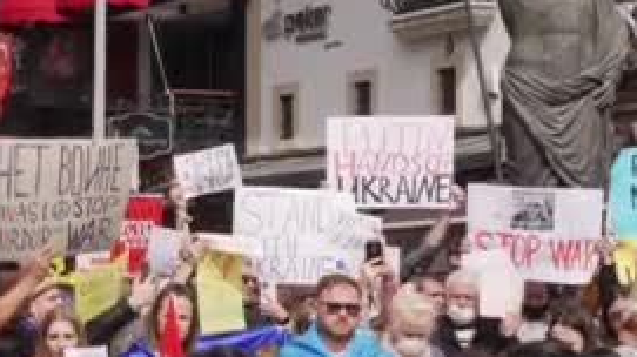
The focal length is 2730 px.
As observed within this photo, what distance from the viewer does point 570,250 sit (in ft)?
41.9

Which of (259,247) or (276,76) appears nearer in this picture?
(259,247)

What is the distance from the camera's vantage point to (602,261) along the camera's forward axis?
12770 millimetres

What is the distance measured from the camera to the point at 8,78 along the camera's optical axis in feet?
141

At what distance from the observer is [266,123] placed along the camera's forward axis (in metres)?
38.0

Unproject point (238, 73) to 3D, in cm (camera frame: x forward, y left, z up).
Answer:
(3952, 116, 151)

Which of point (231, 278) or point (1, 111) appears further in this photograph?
point (1, 111)

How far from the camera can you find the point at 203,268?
1134cm

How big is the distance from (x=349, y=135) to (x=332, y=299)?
5975 mm

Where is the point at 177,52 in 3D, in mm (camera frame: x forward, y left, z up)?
(41757, 2154, 1921)

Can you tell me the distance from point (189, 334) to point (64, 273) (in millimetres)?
4109

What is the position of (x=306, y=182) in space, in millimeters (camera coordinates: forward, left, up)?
(34432, 148, -44)

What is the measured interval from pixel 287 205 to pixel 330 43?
22.4 meters

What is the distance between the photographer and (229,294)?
11172 mm

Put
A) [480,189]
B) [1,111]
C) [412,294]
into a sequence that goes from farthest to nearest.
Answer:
[1,111] → [480,189] → [412,294]

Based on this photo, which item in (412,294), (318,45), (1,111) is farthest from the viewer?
(1,111)

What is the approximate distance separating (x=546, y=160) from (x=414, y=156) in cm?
182

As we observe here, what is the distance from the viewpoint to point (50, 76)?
42347 millimetres

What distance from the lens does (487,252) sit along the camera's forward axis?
466 inches

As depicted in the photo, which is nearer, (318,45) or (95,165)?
(95,165)

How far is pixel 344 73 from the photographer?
1406 inches

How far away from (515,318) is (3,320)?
6.94 ft

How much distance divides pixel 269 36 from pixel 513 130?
967 inches
